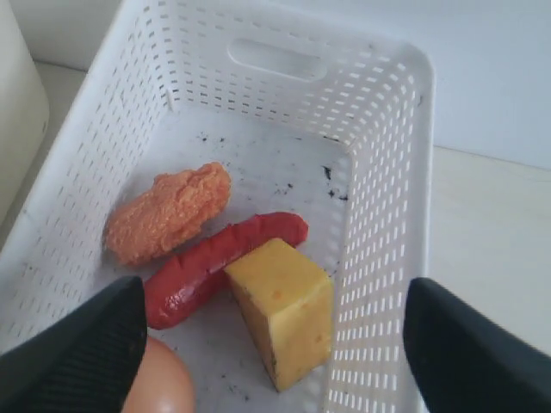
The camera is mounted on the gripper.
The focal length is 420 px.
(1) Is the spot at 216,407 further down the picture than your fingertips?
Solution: yes
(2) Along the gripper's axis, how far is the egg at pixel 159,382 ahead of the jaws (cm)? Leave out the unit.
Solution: 3
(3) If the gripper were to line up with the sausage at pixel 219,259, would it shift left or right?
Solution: left
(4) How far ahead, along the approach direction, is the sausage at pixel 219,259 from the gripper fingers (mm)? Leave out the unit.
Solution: 83
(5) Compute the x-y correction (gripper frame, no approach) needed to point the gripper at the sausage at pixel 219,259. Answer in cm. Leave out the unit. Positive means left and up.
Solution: 3, -3
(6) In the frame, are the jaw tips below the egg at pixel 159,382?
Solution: no
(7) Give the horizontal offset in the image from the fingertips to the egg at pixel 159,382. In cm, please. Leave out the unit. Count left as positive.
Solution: 5
